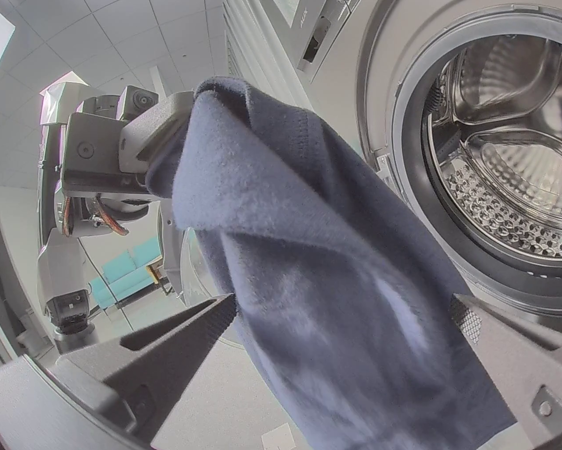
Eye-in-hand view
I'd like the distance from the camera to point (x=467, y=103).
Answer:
35 cm
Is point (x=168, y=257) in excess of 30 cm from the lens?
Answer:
Yes
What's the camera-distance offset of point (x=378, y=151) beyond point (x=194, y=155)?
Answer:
22 cm
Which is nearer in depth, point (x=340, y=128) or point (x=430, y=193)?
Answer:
Point (x=430, y=193)
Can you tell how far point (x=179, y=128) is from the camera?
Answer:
10 cm
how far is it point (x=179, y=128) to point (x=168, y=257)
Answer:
40 cm
